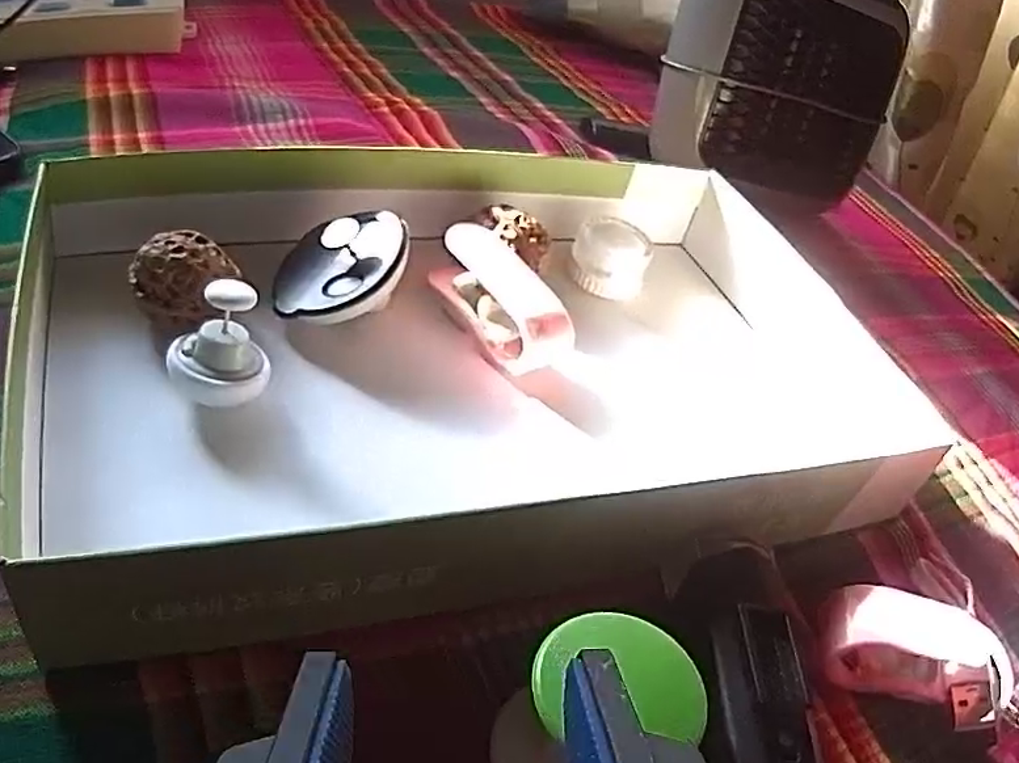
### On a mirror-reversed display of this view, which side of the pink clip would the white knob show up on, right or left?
right

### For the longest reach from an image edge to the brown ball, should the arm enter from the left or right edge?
right

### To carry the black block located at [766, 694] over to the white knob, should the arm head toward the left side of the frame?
yes

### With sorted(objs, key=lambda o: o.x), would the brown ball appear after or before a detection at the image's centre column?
before

